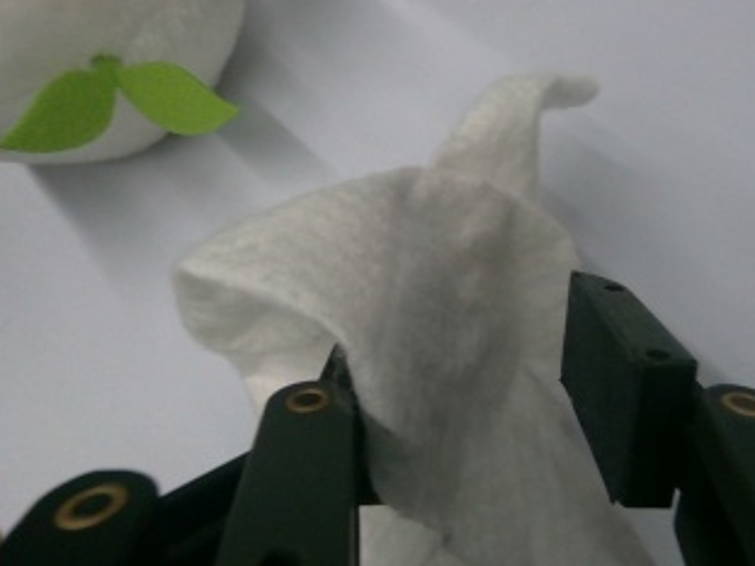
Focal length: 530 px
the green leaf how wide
18 mm
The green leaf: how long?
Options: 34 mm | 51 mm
34 mm
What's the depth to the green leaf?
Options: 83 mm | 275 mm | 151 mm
151 mm
